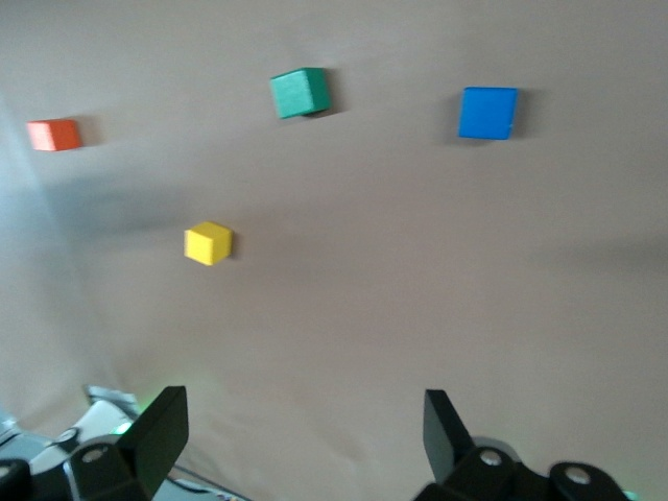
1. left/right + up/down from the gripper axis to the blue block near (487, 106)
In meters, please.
0.167 m right, 0.178 m up
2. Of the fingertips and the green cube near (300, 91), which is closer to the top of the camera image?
the green cube near (300, 91)
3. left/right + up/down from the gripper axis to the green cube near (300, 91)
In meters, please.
0.029 m left, 0.212 m up
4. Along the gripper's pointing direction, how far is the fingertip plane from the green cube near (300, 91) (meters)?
0.338 m
